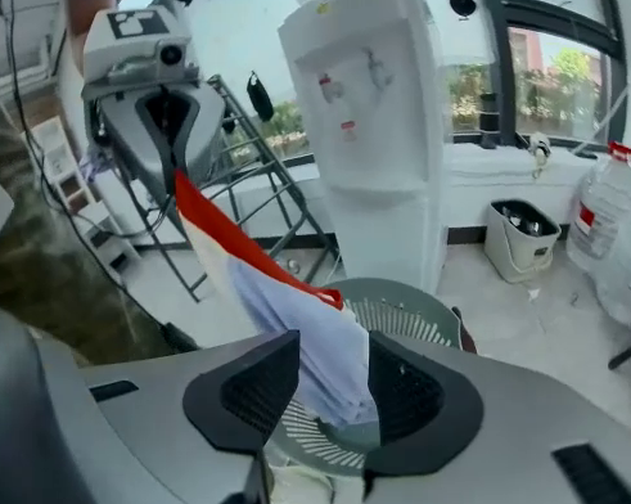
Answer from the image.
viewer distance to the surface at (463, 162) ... 55 centimetres.
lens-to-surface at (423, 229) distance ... 38 centimetres.
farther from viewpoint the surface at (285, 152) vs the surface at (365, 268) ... The surface at (285, 152).
